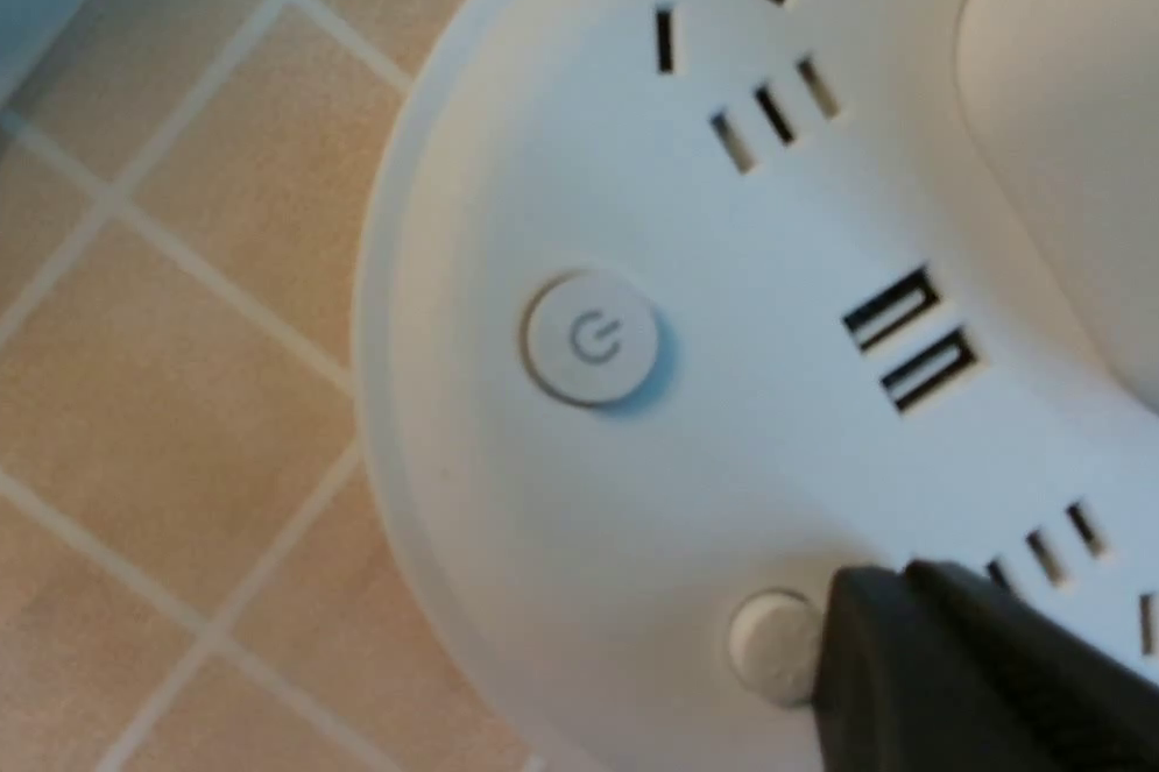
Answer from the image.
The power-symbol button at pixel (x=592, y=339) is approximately 1.5 cm in width.
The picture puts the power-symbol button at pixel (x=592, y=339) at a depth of 11.4 cm.
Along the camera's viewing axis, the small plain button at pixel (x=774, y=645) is 11.6 cm out.
